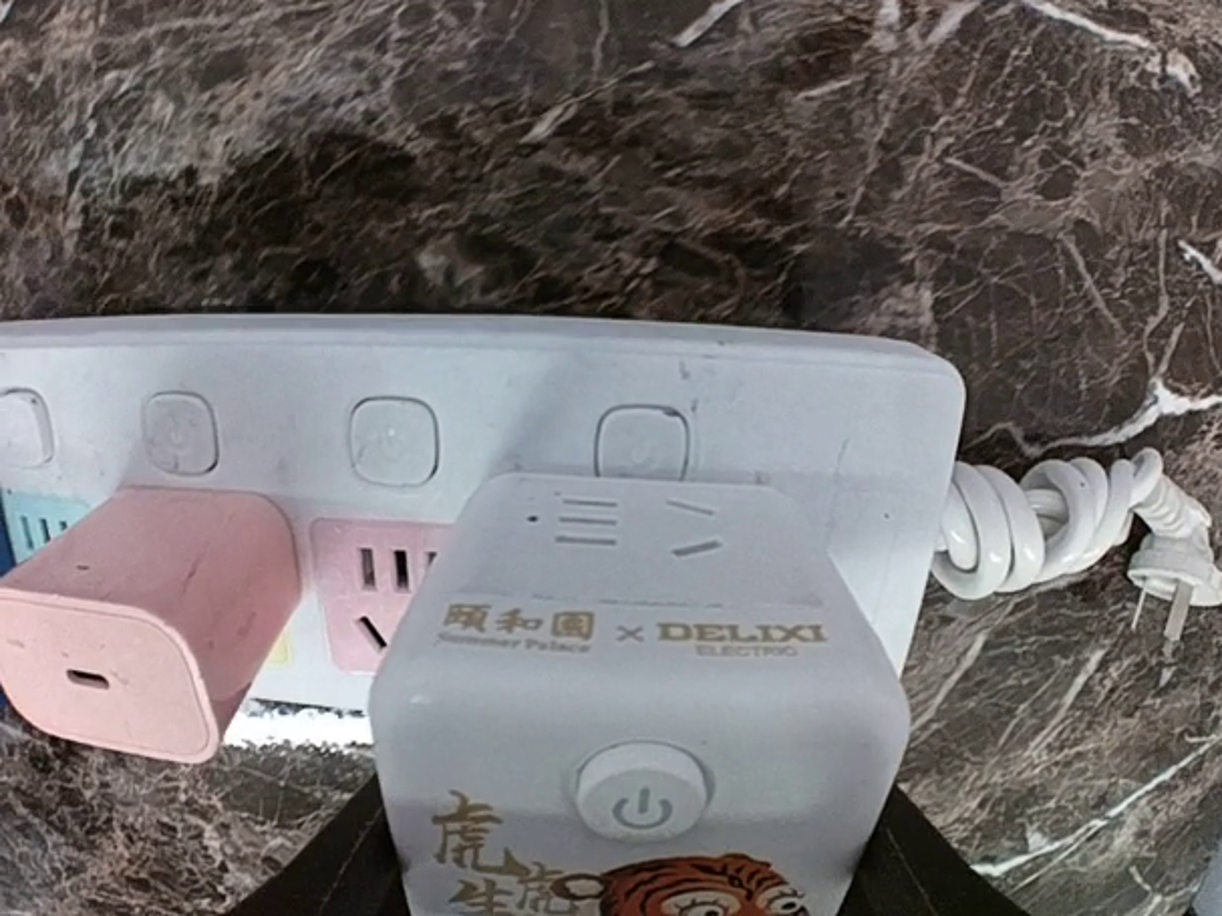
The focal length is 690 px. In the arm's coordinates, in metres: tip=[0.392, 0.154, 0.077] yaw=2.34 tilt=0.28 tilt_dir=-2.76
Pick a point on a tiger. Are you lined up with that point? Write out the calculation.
Tiger: at (735, 884)
Where the gripper would land: (627, 784)
Offset right in the image ≈ 0.011 m
Offset up in the image ≈ 0.004 m
Image right, in the arm's axes = (cos(yaw), sin(yaw)) = (cos(2.34), sin(2.34)) = (-0.696, 0.718)
Image up, in the arm's axes = (-sin(yaw), cos(yaw)) = (-0.718, -0.696)
Move = offset right × image right + offset up × image up = 0.011 × (-0.696, 0.718) + 0.004 × (-0.718, -0.696) = (-0.011, 0.005) m
New position = tip + move = (0.392, 0.154) + (-0.011, 0.005) = (0.381, 0.159) m
Distance to move = √((-0.011)² + 0.005²) = 0.012 m
Lined up (within 0.02 m)? 0.012 < 0.02, so yes
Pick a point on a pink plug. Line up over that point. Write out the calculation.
Pink plug: at (141, 625)
Where the gripper would land: (627, 784)
Offset right in the image ≈ -0.068 m
Offset up in the image ≈ 0.029 m
Image right, in the arm's axes = (cos(yaw), sin(yaw)) = (cos(2.34), sin(2.34)) = (-0.696, 0.718)
Image up, in the arm's axes = (-sin(yaw), cos(yaw)) = (-0.718, -0.696)
Move = offset right × image right + offset up × image up = -0.068 × (-0.696, 0.718) + 0.029 × (-0.718, -0.696) = (0.027, -0.069) m
New position = tip + move = (0.392, 0.154) + (0.027, -0.069) = (0.419, 0.085) m
Distance to move = √(0.027² + (-0.069)²) = 0.074 m
Lined up before moving (within 0.02 m)? 0.074 ≥ 0.02, so no
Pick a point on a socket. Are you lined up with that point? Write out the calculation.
Socket: at (369, 562)
Where the gripper would land: (627, 784)
Offset right in the image ≈ -0.045 m
Offset up in the image ≈ 0.023 m
Image right, in the arm's axes = (cos(yaw), sin(yaw)) = (cos(2.34), sin(2.34)) = (-0.696, 0.718)
Image up, in the arm's axes = (-sin(yaw), cos(yaw)) = (-0.718, -0.696)
Move = offset right × image right + offset up × image up = -0.045 × (-0.696, 0.718) + 0.023 × (-0.718, -0.696) = (0.015, -0.048) m
New position = tip + move = (0.392, 0.154) + (0.015, -0.048) = (0.407, 0.106) m
Distance to move = √(0.015² + (-0.048)²) = 0.050 m
Lined up (within 0.02 m)? 0.050 ≥ 0.02, so no
